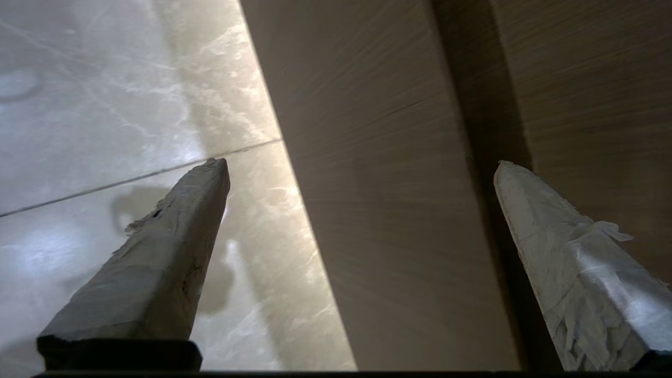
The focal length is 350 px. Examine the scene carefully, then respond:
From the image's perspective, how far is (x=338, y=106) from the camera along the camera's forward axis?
0.266m

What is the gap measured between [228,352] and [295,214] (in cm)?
23.9

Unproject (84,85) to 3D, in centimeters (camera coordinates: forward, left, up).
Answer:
(48.6, 34.8, 14.3)

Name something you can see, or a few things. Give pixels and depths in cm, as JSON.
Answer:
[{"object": "lit floor", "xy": [91, 104], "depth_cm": 48.8}]

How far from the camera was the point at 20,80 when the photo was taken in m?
0.459

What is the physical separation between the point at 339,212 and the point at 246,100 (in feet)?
1.087

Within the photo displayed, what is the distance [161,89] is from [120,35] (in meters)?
0.088

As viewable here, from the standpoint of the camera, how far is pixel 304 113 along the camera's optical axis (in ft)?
1.049

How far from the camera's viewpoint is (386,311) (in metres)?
0.297

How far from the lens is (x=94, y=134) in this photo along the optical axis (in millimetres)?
488

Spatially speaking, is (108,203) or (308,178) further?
(108,203)

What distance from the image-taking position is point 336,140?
0.929 ft

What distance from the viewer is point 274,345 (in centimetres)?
57.5

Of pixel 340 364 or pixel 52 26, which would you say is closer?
pixel 52 26

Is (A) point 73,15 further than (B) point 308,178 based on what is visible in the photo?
Yes

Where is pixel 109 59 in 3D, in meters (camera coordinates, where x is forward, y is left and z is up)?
(0.498, 0.320, 0.183)

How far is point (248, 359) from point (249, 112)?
0.395 m

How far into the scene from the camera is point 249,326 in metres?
0.559
